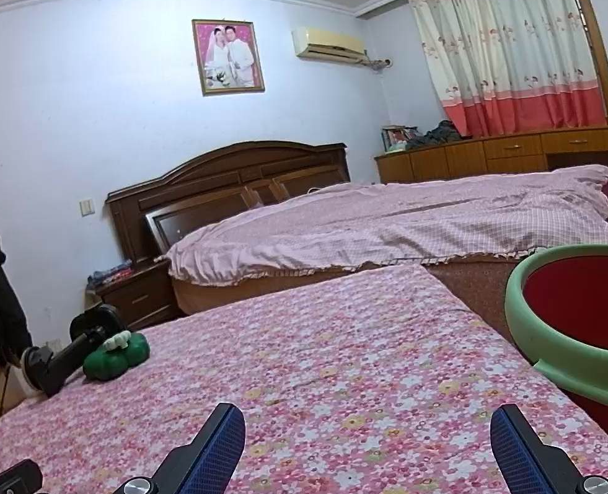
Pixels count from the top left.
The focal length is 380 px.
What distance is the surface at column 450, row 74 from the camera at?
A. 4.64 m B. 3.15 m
B
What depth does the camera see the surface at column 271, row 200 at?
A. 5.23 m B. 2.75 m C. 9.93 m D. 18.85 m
B
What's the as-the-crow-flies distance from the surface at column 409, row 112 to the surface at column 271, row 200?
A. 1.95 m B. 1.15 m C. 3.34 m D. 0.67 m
A
